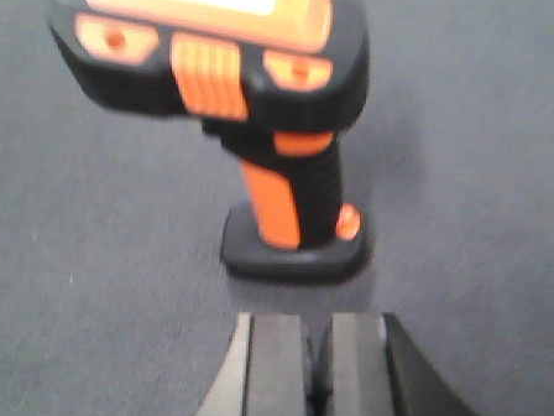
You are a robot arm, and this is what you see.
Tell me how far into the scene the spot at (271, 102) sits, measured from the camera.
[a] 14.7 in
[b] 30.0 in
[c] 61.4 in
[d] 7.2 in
d
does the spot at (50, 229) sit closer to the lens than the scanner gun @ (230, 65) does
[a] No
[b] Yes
a
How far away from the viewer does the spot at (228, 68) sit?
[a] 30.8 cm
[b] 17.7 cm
b
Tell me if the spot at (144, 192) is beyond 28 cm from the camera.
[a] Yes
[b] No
a
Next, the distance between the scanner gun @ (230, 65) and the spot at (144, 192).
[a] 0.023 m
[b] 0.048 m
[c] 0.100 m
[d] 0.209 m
d
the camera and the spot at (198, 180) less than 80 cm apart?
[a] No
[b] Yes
b
